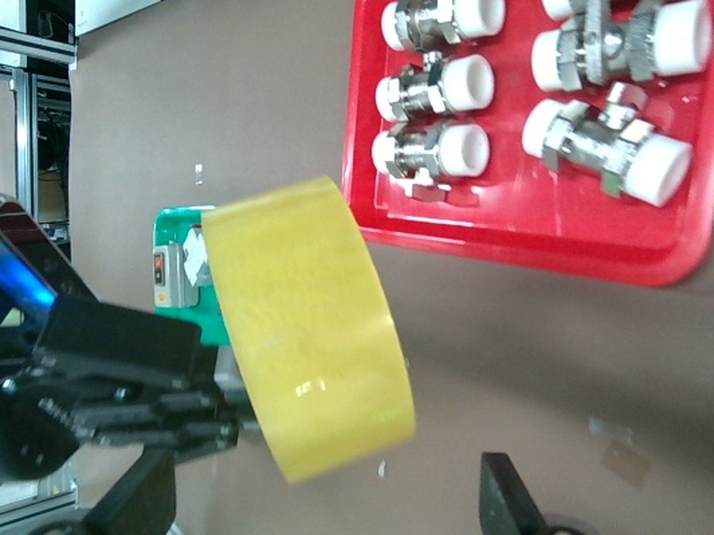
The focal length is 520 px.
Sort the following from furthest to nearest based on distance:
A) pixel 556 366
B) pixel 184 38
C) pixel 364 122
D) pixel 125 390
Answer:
pixel 184 38, pixel 364 122, pixel 556 366, pixel 125 390

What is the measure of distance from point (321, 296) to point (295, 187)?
0.168 feet

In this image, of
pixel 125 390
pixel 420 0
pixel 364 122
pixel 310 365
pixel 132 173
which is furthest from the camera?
pixel 132 173

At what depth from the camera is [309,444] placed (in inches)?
6.85

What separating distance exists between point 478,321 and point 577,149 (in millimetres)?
172

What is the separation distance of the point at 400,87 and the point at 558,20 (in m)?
0.134

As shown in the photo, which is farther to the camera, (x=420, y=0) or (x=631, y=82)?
(x=420, y=0)

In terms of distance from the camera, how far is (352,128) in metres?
0.524

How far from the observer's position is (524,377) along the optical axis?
423mm

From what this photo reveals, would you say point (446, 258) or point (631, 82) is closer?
point (631, 82)

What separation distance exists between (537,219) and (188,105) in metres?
0.633

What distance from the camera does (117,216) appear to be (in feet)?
3.554

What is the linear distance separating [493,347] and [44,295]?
33.3cm

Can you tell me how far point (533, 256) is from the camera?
15.39 inches

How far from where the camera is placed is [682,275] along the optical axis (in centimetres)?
31.2

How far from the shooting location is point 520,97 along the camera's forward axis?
41.3 centimetres

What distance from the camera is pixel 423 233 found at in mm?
471

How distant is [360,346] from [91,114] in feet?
4.013

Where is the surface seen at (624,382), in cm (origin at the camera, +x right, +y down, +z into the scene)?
(19.2, 8.3, 36.5)

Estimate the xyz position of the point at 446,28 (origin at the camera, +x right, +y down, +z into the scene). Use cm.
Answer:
(7.2, -19.3, 42.0)

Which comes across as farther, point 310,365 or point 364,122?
point 364,122

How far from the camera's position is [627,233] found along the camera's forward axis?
358mm

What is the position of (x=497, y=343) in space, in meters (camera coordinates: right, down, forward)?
(0.120, 0.065, 0.440)
